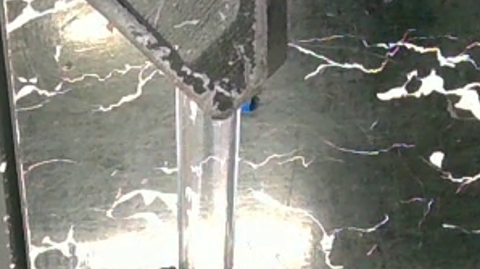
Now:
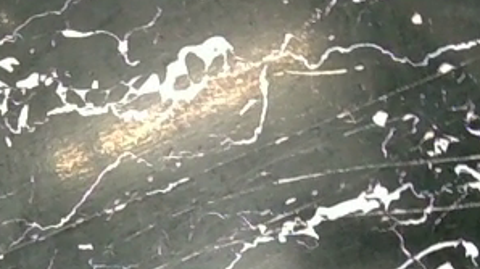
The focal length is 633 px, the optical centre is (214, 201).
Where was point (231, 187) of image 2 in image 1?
out of view
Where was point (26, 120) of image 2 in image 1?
out of view
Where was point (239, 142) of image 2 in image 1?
out of view
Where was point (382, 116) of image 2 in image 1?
out of view
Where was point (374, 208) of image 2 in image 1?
out of view
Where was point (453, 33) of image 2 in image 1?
out of view
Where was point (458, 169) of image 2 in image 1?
out of view
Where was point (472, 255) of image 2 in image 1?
out of view
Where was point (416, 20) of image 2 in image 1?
out of view
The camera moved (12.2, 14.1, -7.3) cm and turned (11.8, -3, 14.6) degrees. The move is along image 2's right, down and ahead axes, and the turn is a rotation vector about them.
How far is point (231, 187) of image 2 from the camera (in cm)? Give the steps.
In image 1: out of view, so can't triangulate
Depth ≈ 31.7 cm
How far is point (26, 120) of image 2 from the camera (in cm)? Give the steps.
In image 1: out of view, so can't triangulate
Depth ≈ 35.6 cm
